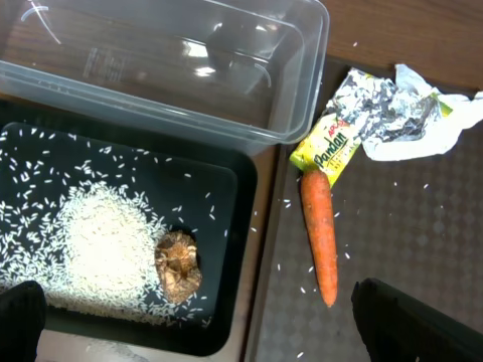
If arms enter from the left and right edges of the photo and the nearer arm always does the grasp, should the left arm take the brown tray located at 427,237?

no

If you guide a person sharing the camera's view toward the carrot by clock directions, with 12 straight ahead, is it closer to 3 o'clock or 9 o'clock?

3 o'clock

